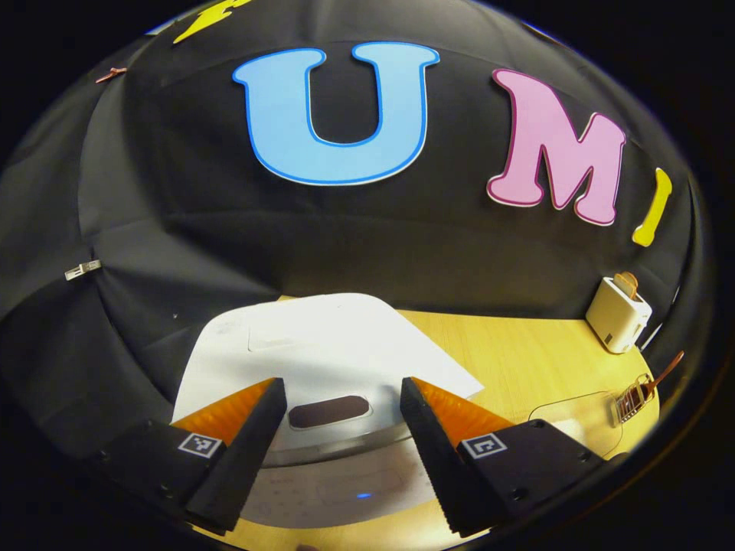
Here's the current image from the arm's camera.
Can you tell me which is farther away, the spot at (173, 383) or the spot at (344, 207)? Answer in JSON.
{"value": "spot at (173, 383)"}
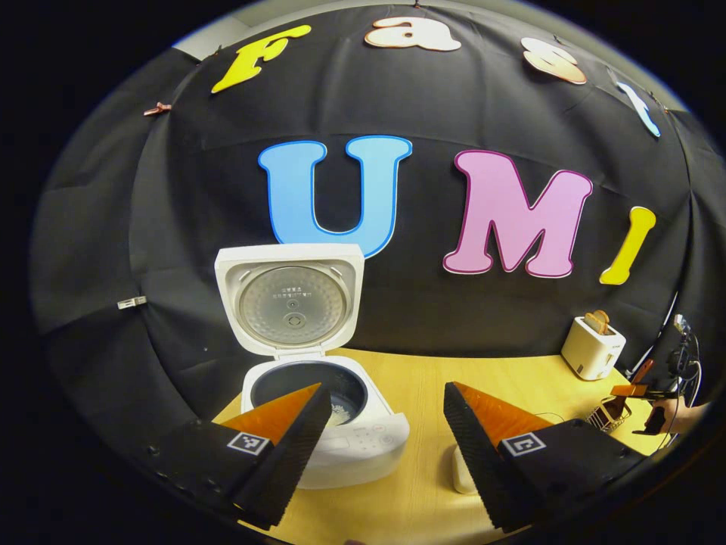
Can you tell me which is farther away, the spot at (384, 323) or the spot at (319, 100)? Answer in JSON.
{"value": "spot at (384, 323)"}
